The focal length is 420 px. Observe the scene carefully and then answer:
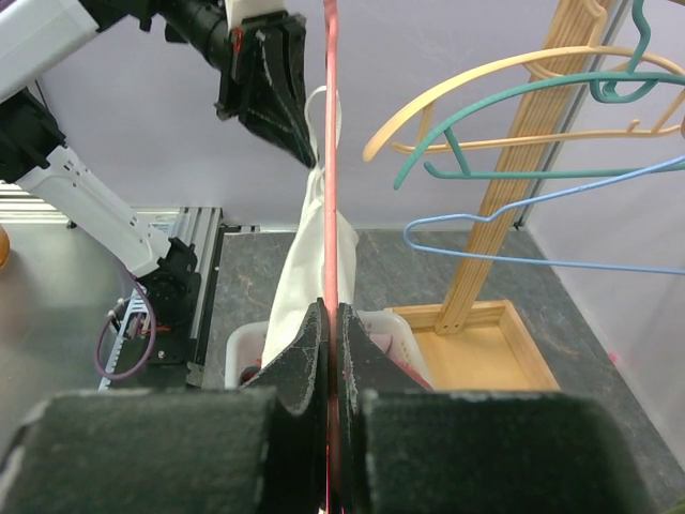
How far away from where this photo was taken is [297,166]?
906 mm

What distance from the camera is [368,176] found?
3.080 feet

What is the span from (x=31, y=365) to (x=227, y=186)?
0.49 meters

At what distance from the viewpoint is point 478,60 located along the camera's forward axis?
781 mm

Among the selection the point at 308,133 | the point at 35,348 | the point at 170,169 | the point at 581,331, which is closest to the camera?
the point at 308,133

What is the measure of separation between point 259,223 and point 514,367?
63.0 cm

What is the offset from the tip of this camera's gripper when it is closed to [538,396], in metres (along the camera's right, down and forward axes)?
(0.019, -0.009, -0.114)

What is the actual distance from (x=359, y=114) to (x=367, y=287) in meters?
0.35

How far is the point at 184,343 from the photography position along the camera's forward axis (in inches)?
26.90

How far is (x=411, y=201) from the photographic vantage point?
1.00 metres

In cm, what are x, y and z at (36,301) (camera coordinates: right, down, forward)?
(-53.4, 7.6, 72.8)

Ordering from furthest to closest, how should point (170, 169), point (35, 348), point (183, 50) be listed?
point (170, 169) > point (183, 50) > point (35, 348)

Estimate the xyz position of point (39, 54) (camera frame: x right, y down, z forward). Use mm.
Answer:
(-290, -196, 398)

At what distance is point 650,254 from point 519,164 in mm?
359

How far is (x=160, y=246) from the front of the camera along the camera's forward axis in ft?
2.02

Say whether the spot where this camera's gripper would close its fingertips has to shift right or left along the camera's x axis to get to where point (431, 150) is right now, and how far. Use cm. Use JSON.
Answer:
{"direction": "right", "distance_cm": 9.7}

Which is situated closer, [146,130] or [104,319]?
[104,319]

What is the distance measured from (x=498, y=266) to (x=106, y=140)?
2.776 feet

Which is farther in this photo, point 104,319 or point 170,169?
point 170,169

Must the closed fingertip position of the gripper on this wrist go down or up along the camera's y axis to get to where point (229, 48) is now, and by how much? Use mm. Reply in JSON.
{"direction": "up", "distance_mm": 201}

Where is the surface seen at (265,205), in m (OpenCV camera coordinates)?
(-0.173, -0.122, 0.968)

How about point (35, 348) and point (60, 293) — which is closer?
point (35, 348)

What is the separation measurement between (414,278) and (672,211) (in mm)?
435

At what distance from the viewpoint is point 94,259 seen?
812 millimetres

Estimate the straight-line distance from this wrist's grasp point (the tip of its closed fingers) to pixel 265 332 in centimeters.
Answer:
47.2

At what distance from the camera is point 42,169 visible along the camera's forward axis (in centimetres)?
48.6

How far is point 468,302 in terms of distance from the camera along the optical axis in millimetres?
685
